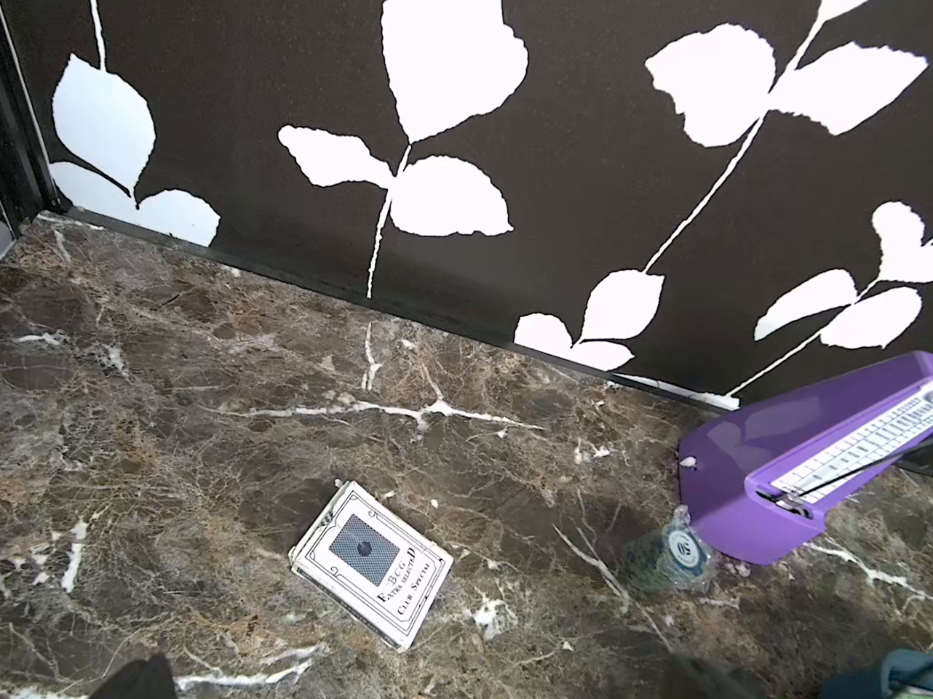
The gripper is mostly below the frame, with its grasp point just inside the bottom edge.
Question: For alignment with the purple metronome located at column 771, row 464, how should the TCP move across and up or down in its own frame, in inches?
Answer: Right by 11.0 inches, then down by 5.2 inches

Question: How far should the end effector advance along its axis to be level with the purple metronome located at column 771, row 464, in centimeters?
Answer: 27.1 centimeters

